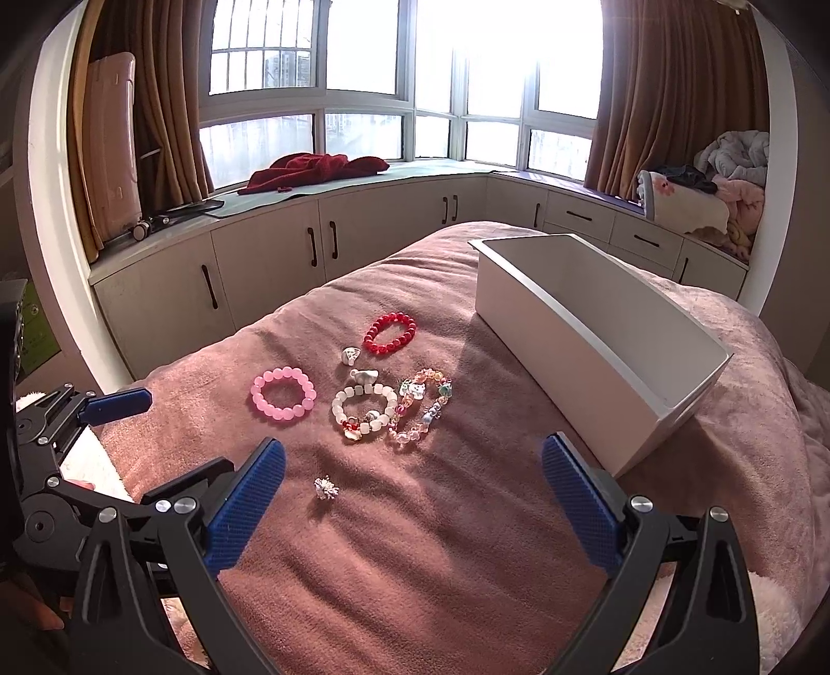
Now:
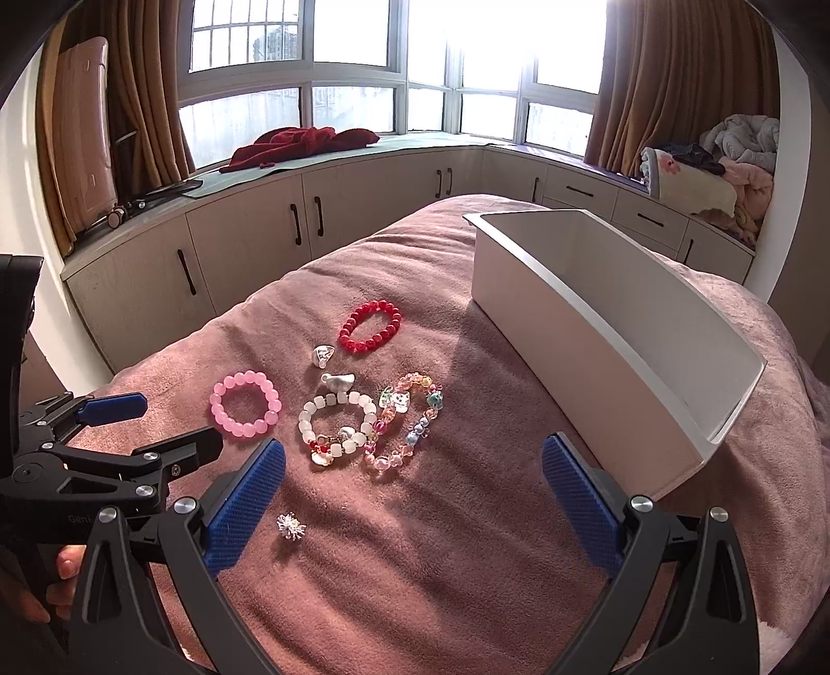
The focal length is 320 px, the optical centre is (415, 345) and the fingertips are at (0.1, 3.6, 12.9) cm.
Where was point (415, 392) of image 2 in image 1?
[429, 384]
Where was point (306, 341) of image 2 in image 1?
[335, 344]
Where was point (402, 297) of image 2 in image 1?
[416, 310]
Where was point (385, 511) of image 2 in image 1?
[405, 473]
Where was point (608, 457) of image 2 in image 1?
[592, 437]
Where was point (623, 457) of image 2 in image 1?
[602, 433]
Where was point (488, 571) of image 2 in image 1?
[491, 522]
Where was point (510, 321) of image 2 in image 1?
[508, 329]
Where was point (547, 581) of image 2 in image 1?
[541, 532]
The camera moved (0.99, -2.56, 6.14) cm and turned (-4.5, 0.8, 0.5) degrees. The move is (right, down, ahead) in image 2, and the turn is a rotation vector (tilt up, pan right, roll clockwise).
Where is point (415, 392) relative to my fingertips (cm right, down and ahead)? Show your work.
Same point in image 1: (429, 384)
Lens distortion: small
Without the rotation = (429, 384) rotated by (4.5, -0.8, -0.5) degrees = (425, 359)
Disparity in y = 359 − 392 = -33 px
Pixels from centre = 359 − 345 = 14 px
Depth = (focal length × move down − pixels from centre × move ahead) ÷ disparity = (320 × (-2.56) − 14 × 6.14) ÷ (-33) = (-819.2 − 85.96) ÷ (-33) = -905.16 ÷ (-33) = 27.4 cm
Right of the camera = (x − centre x) × depth ÷ focal length = (415 − 415) × 27.4 ÷ 320 = 0.0 cm
Down from the camera = (y − centre y) × depth ÷ focal length = (392 − 345) × 27.4 ÷ 320 = 4.0 cm
From the fingertips = (right, down, depth) − fingertips = (0.0, 4.0, 27.4) − (0.1, 3.6, 12.9) = (-0.1, 0.4, 14.5) cm
Is that point where the fingertips would close? no
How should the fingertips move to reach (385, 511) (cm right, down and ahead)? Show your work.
Same point in image 1: (405, 473)
Lens distortion: too large to triangulate
Depth ≈ 19.5 cm
Right of the camera ≈ -2.0 cm
Down from the camera ≈ 11.2 cm
From the fingertips = (right, down, depth) − fingertips = (-2.0, 11.2, 19.5) − (0.1, 3.6, 12.9) = (-2.1, 7.6, 6.6) cm
Is that point where the fingertips would close? no
